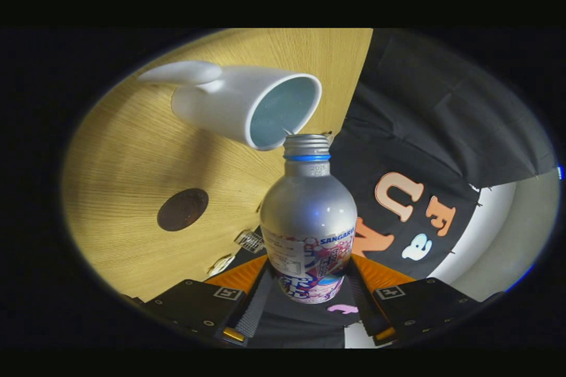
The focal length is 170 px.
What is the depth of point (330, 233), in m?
0.095
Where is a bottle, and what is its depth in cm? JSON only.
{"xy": [308, 207], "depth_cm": 9.3}
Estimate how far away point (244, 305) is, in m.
0.064
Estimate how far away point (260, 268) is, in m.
0.114
